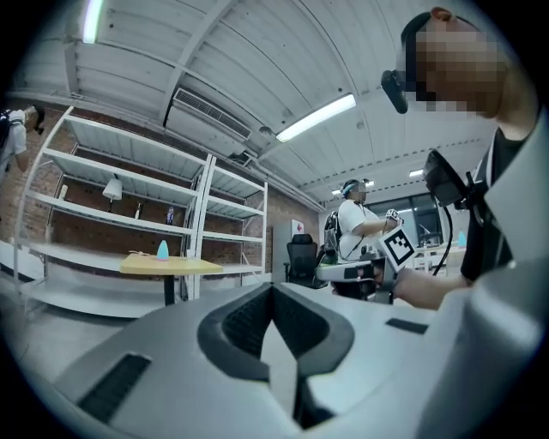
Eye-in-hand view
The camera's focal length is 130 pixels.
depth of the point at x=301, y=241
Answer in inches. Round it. 84
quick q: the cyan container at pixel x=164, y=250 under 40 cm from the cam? no
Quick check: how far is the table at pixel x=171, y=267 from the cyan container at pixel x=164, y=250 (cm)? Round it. 26
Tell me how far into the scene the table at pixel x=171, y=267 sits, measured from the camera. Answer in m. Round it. 0.57
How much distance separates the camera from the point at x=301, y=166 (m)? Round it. 3.10
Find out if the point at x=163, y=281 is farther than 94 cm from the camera yes
